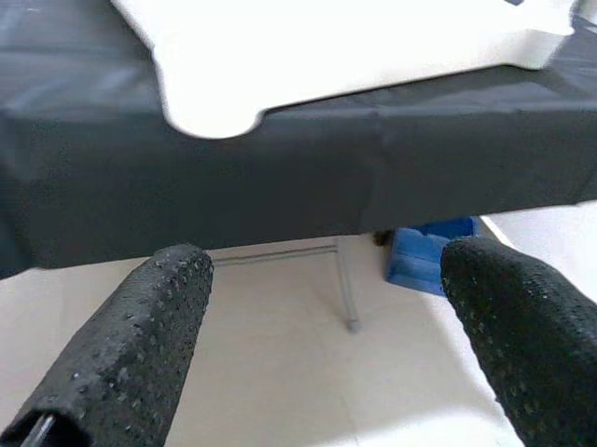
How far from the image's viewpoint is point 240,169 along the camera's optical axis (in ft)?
0.856

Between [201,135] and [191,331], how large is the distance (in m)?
0.177

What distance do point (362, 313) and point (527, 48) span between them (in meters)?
0.719

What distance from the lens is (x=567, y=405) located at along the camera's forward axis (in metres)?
0.060

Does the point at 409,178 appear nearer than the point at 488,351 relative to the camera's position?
No

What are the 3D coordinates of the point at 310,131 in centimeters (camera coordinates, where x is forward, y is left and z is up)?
(26.6, -0.6, 6.4)

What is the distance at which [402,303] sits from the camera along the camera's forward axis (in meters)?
0.995

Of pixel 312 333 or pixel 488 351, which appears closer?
pixel 488 351

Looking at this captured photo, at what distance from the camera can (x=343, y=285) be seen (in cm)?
94.2

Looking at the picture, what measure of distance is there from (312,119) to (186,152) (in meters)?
0.090

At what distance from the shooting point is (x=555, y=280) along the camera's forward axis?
72mm

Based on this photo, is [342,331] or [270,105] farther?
[342,331]

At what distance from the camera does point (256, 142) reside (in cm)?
25.4

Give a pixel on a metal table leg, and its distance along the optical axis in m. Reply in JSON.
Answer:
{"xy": [345, 288], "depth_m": 0.938}

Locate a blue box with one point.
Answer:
[424, 261]

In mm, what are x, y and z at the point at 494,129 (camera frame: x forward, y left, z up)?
(313, -162, 77)

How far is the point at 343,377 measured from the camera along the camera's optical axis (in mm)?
840

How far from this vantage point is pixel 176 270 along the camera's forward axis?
0.263 feet

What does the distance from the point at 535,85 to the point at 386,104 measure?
17.0cm
